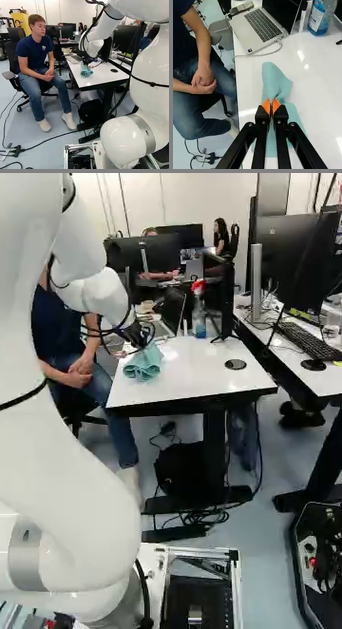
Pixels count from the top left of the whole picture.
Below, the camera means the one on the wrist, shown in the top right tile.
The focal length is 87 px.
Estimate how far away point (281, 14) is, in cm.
40.7
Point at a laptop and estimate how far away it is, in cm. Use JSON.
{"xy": [261, 27], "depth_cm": 44.2}
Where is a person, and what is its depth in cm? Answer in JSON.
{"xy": [188, 88], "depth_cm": 48.3}
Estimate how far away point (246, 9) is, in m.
0.540
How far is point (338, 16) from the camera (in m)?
0.359
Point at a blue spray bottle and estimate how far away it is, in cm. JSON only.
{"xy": [321, 17], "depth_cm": 32.1}
